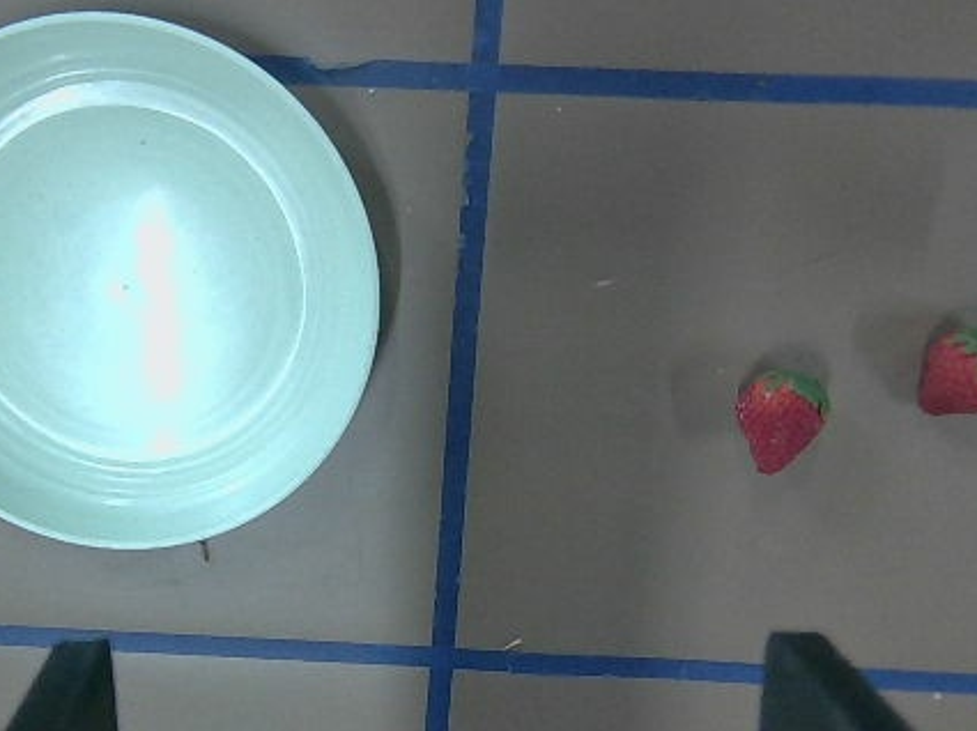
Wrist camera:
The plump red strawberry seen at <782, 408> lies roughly 28 centimetres from the fingertips.
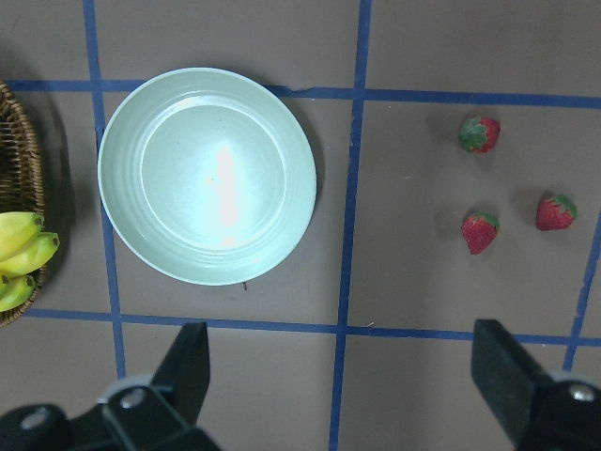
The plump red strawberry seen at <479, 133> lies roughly 27 centimetres from the fingertips.
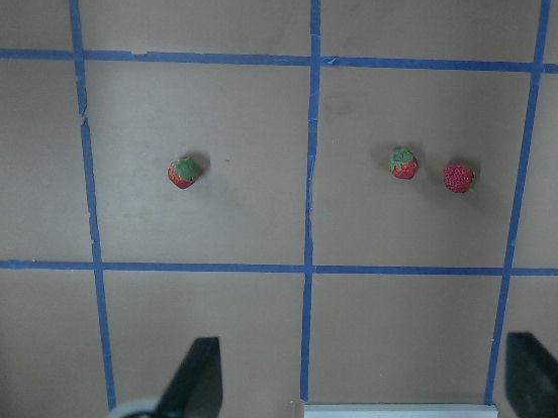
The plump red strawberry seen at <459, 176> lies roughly 37 centimetres from the fingertips.
